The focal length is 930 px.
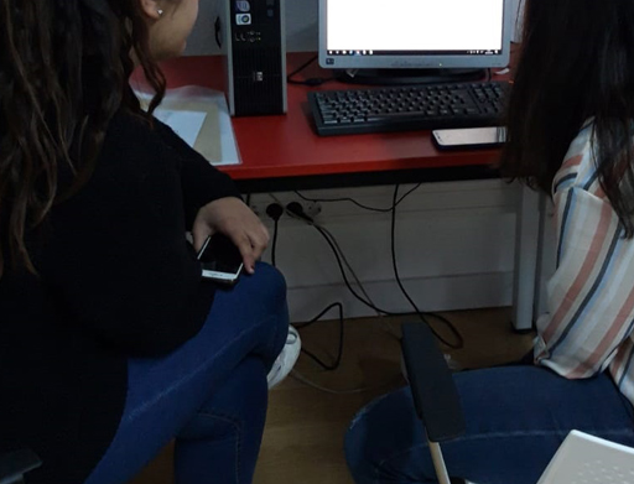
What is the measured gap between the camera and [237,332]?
137 centimetres

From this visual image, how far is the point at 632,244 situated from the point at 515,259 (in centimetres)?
114

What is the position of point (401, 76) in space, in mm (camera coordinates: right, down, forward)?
(179, -350, 1949)

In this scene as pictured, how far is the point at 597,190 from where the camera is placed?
3.64 feet

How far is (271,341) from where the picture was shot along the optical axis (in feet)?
4.80

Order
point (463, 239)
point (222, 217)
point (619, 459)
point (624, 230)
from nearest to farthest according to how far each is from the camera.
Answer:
point (619, 459)
point (624, 230)
point (222, 217)
point (463, 239)

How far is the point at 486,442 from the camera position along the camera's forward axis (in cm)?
124

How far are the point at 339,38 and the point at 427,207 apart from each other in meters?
0.57

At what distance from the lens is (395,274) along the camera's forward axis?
2.37m

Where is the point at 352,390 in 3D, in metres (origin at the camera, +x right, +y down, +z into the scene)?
(0.08, 0.35, 2.18)

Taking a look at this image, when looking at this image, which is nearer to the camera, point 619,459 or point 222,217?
point 619,459

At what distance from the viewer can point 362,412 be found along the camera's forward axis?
1393mm

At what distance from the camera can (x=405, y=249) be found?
2355 mm

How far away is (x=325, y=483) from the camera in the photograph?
191 cm

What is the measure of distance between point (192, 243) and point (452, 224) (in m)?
0.93

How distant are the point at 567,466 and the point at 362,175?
34.5 inches

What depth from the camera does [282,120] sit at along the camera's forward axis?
179 centimetres

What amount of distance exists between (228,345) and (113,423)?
0.70 ft

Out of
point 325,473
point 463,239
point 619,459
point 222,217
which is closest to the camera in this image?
point 619,459

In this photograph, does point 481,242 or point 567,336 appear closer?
point 567,336

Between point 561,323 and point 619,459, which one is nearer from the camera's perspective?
point 619,459

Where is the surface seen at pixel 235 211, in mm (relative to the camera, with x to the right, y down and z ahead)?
(-132, -51, 1536)

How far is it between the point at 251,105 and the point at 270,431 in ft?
2.38
